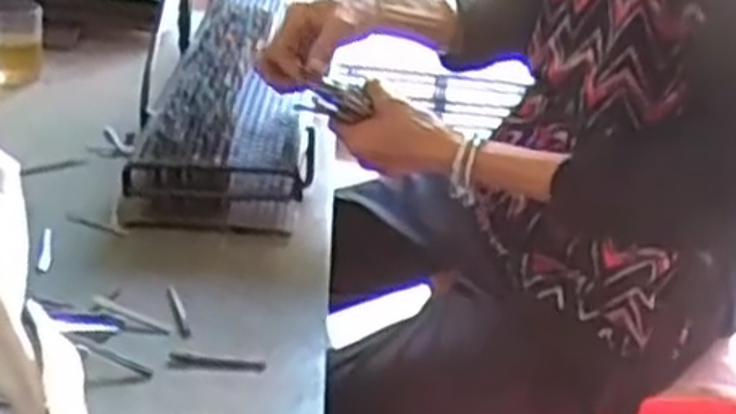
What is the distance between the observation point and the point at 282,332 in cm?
79.2

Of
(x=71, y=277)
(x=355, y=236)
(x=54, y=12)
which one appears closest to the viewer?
(x=71, y=277)

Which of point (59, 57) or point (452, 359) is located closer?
point (452, 359)

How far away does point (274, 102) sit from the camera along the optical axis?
101.0cm

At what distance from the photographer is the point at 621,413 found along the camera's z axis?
0.98 metres

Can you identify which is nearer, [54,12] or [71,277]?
[71,277]

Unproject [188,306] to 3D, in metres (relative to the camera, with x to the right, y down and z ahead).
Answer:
(-0.139, 0.077, 0.825)

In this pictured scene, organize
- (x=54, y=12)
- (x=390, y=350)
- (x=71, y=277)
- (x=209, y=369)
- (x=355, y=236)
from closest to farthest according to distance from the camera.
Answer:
(x=209, y=369), (x=71, y=277), (x=390, y=350), (x=355, y=236), (x=54, y=12)

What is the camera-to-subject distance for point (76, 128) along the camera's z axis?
3.775 ft

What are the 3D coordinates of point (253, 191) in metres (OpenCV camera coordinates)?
(-0.101, -0.014, 0.937)

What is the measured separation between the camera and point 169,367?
75.0 cm

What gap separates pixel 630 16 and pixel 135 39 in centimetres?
76.4

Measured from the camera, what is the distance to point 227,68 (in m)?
1.10

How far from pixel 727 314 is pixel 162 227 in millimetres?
545

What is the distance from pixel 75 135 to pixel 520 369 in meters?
0.54

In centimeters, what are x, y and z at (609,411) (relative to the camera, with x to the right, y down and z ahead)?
(22.5, 19.1, 97.0)

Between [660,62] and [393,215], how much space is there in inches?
14.91

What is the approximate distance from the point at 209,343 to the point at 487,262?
15.77 inches

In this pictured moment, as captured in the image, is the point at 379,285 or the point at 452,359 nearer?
the point at 452,359

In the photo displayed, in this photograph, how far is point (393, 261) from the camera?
1.18 metres

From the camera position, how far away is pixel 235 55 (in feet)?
3.73

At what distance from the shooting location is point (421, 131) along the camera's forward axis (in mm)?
911

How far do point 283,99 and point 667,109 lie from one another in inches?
13.98
